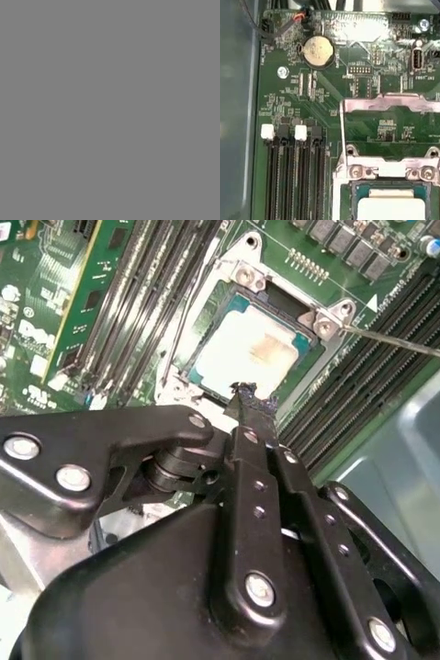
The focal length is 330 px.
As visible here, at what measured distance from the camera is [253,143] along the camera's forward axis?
220 mm

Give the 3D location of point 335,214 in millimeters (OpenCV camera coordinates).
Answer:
(4, 67, 211)

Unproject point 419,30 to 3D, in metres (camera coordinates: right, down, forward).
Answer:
(0.062, -0.054, 0.216)

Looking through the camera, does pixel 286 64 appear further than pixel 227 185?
Yes

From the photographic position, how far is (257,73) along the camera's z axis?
0.738 ft

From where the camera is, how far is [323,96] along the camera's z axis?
0.722ft

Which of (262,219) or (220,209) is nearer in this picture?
(220,209)

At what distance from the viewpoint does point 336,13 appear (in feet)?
0.734

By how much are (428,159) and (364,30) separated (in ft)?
0.318

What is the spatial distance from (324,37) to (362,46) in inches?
1.01

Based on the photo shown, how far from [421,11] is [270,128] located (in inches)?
5.29

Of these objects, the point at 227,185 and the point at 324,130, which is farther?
the point at 324,130

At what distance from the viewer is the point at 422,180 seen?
20.5 cm

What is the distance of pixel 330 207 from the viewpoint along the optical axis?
0.698 ft

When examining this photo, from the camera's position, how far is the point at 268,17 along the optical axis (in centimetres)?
22.8

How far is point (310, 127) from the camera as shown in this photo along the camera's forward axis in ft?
0.687

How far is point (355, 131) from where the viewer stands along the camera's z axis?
0.216m

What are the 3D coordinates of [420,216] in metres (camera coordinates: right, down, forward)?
(0.057, 0.067, 0.198)

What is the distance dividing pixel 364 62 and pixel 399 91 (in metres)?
0.031

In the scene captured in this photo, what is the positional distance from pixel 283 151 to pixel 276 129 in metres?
0.015

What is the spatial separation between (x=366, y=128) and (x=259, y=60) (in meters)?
0.085
